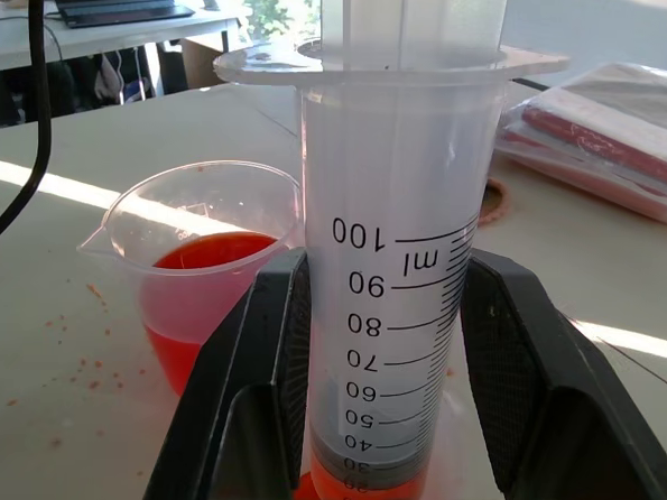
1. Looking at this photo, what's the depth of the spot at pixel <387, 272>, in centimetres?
7.9 centimetres
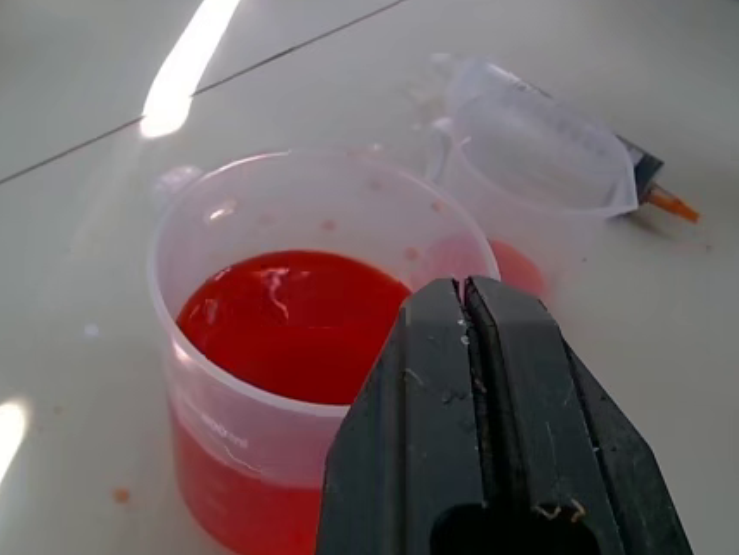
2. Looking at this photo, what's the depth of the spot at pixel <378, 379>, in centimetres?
7.2 centimetres
